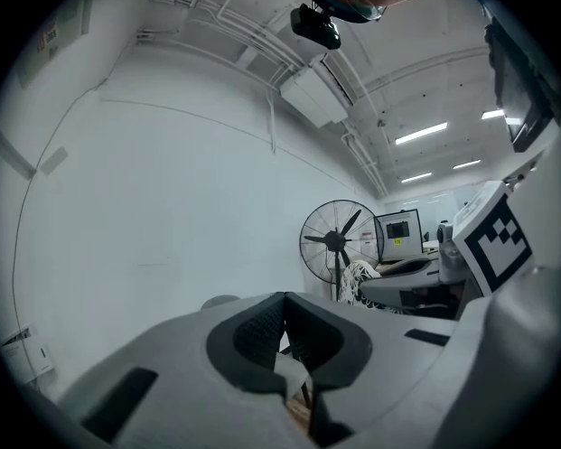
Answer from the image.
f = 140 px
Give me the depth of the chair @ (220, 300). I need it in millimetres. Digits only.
723

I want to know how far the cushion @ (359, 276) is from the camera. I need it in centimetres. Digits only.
17.2

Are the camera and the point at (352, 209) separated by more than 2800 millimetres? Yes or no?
no

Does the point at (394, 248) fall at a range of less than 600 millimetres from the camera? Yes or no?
no

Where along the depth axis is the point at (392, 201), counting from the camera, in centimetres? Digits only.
504.3

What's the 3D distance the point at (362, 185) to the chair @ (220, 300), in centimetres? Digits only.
479.3

